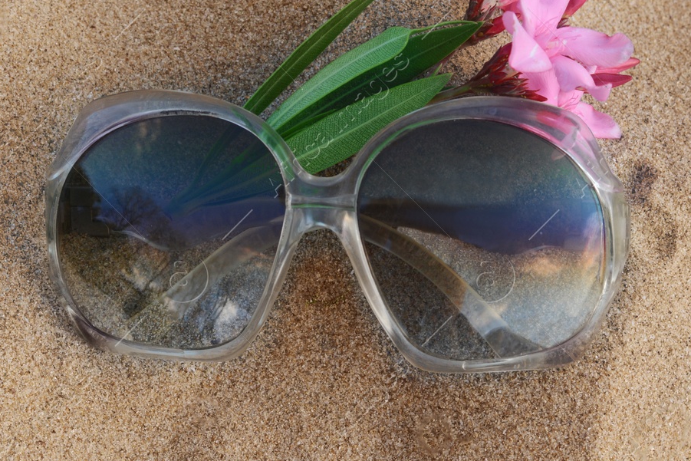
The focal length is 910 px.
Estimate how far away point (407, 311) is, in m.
0.229
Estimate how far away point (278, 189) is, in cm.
22.7
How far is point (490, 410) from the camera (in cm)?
23.6
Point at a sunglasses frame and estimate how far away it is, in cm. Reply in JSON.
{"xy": [340, 213], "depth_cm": 23.1}
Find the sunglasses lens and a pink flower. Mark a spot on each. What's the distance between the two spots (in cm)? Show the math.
Sunglasses lens: pixel (481, 238), depth ~ 22.6 cm
Pink flower: pixel (547, 36), depth ~ 20.7 cm
Gap across the image ~ 5.0 cm
Depth gap = 22.6 - 20.7 = 1.9 cm
Straight-line distance = sqrt(gap across the image**2 + depth gap**2) = sqrt(5.0**2 + 1.9**2) = 5.3 cm
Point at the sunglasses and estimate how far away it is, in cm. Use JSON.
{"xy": [400, 213], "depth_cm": 22.7}
